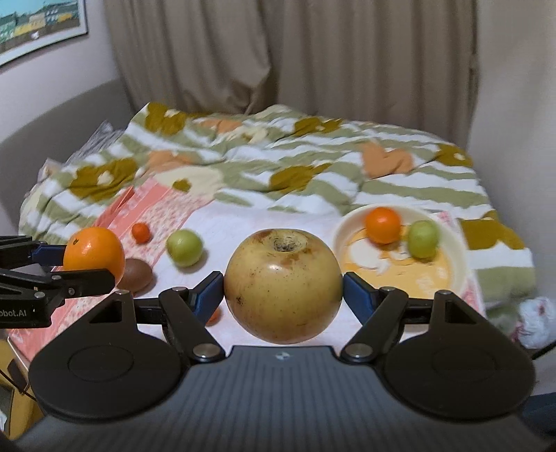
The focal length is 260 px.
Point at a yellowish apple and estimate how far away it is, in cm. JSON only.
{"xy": [282, 284], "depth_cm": 11.1}
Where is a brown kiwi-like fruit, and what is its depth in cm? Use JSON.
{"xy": [136, 273], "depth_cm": 31.2}
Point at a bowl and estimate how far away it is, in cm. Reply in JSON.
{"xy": [448, 239], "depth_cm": 32.7}
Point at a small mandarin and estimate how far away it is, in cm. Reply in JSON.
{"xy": [141, 232], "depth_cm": 39.4}
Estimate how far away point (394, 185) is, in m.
0.807
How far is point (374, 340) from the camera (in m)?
0.061
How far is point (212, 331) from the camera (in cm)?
27.8
